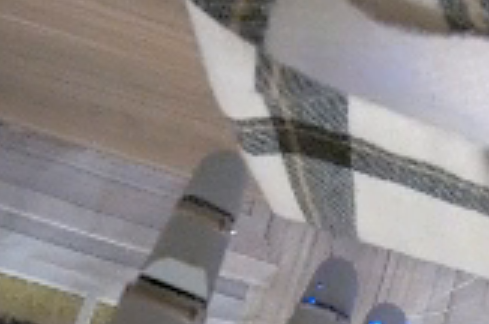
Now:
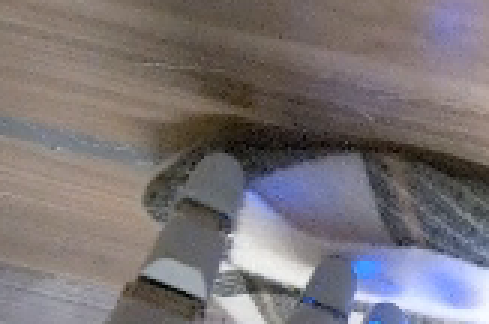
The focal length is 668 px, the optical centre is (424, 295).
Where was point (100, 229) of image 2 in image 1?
[130, 74]
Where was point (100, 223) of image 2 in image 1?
[130, 65]
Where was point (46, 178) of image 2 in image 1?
out of view
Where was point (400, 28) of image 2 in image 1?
out of view
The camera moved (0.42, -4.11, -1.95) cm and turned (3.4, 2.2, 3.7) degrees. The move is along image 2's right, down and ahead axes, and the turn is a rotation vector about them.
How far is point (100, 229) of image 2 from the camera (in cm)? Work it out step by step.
Same point in image 1: (130, 74)
Lens distortion: small, but non-square pixels can throw off triangulation
Estimated depth ≈ 36.6 cm
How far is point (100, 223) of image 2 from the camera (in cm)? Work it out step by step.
Same point in image 1: (130, 65)
Lens distortion: small, but non-square pixels can throw off triangulation
Estimated depth ≈ 35.5 cm
